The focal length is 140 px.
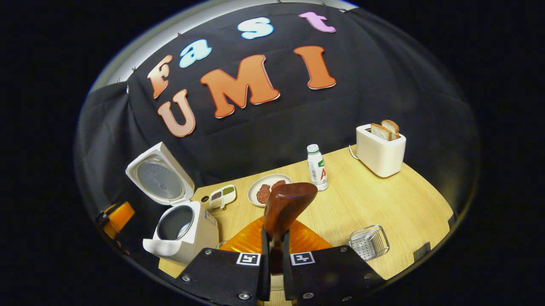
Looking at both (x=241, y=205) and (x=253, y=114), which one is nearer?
(x=241, y=205)

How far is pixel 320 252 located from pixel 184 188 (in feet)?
1.44

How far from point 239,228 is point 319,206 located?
0.955ft

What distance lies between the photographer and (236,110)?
2.096ft

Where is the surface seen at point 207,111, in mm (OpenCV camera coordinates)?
(-352, -271, 633)

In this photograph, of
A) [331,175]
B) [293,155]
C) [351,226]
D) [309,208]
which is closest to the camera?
[351,226]

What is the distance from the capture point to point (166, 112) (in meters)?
0.60

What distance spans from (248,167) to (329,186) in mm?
491

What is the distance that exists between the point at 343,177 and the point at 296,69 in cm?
60.7

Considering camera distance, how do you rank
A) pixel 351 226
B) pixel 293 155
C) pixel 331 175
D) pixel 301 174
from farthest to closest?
pixel 293 155, pixel 301 174, pixel 331 175, pixel 351 226

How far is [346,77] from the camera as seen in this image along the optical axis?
544 mm

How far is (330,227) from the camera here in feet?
1.02

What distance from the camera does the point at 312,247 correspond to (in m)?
0.08

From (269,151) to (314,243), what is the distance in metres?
0.68

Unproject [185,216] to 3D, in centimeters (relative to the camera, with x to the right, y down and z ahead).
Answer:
(-31.6, 24.6, 36.9)

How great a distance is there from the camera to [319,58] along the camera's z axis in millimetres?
499

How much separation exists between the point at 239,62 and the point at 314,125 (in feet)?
1.79

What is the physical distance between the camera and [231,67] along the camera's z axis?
52.2 centimetres

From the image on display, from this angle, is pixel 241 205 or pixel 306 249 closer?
pixel 306 249

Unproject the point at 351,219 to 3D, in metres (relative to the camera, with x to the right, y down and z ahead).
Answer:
(0.223, 0.207, 0.303)

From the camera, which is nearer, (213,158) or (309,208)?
(309,208)

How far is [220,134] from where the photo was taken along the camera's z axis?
2.301ft

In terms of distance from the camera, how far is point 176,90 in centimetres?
54.6
